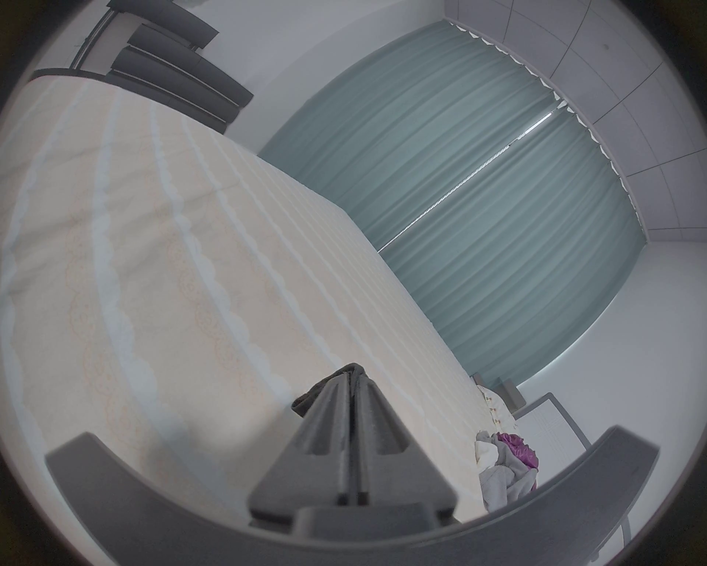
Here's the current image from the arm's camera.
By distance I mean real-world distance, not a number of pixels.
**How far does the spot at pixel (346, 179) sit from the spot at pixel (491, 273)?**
The actual distance between the spot at pixel (491, 273) and the spot at pixel (346, 179) is close to 52.9 inches.

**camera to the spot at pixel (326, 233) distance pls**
The camera's distance to the spot at pixel (326, 233) comes out to 19.7 inches.

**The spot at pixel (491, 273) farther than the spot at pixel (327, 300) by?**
The camera's distance to the spot at pixel (491, 273) is greater than its distance to the spot at pixel (327, 300) by 37.4 inches.

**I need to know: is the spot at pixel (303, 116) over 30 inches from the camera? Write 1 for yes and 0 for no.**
1

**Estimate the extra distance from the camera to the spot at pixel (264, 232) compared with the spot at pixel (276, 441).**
Along the optical axis, the spot at pixel (264, 232) lies beyond the spot at pixel (276, 441) by 5.9 inches.

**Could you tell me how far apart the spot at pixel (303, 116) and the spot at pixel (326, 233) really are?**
The direct distance between the spot at pixel (303, 116) and the spot at pixel (326, 233) works out to 71.6 inches.

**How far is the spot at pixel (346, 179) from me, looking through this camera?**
In camera coordinates, the spot at pixel (346, 179) has a depth of 56.8 inches.

